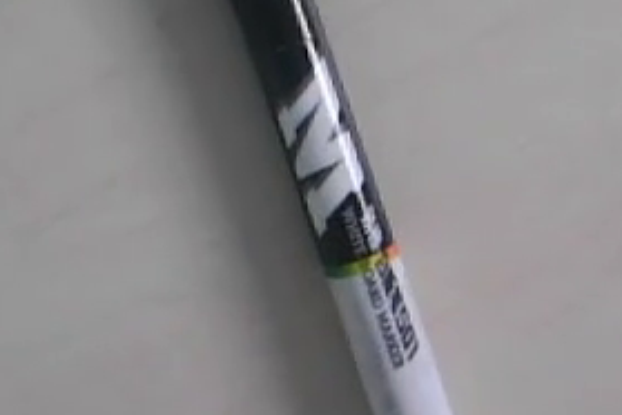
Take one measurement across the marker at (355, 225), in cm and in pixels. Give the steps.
Real span ≈ 1.5 cm
Edge pixels: (314, 239), (386, 215)
Span in pixels = √((386 - 314)² + (239 - 215)²) = 76 px
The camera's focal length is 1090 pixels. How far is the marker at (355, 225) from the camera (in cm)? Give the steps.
Distance = focal length × real span / span in pixels = 1090 × 1.5 / 76 = 21.5 cm
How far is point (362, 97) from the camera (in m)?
0.218
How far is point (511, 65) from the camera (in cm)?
22.3
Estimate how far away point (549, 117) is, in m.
0.226
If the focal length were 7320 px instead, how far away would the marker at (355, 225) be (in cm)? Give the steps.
Distance = focal length × real span / span in pixels = 7320 × 1.5 / 76 = 144.5 cm
